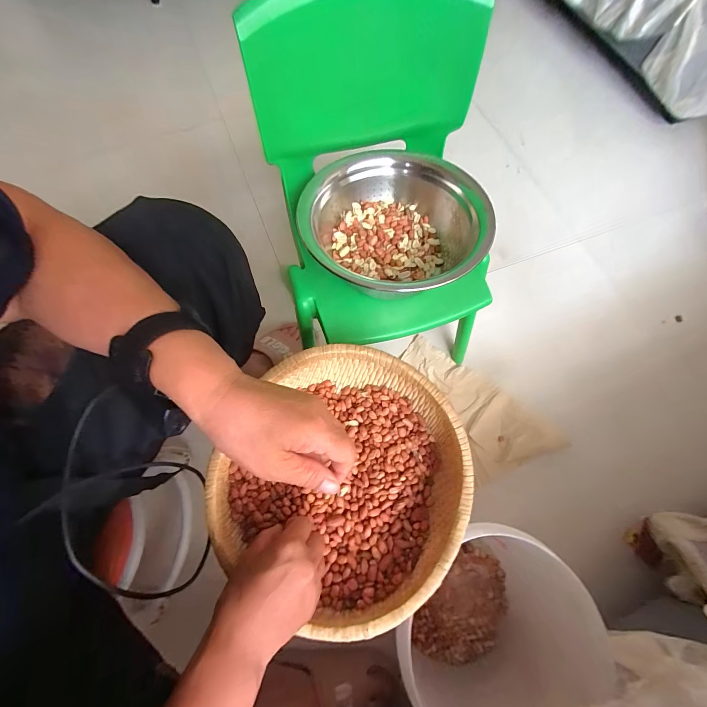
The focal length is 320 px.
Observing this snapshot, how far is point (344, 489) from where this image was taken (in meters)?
0.389

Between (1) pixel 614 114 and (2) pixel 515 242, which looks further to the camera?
(1) pixel 614 114

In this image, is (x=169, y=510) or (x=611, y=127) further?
(x=611, y=127)

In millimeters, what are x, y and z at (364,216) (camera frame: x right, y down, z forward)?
(18, -217, 502)

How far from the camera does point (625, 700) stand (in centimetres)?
32.9

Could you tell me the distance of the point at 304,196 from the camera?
0.443 m

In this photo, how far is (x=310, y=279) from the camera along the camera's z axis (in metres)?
0.477

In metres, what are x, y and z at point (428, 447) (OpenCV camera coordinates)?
(0.099, 0.126, 0.421)

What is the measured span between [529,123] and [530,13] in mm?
362

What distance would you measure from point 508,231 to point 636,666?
34.88 inches

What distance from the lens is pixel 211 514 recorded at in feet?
1.094

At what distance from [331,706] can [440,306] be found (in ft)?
1.965

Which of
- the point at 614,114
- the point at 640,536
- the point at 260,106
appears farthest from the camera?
the point at 614,114

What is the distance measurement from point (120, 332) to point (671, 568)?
2.776 ft

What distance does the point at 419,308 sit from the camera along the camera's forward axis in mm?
468

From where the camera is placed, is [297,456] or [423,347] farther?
[423,347]

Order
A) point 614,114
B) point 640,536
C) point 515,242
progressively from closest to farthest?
point 640,536
point 515,242
point 614,114

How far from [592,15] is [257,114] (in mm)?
1357

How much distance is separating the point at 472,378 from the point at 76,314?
67.3cm

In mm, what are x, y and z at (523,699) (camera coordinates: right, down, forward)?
(222, 451, 411)

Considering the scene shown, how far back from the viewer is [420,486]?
40.0cm

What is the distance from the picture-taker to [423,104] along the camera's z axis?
441mm

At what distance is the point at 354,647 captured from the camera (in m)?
0.527
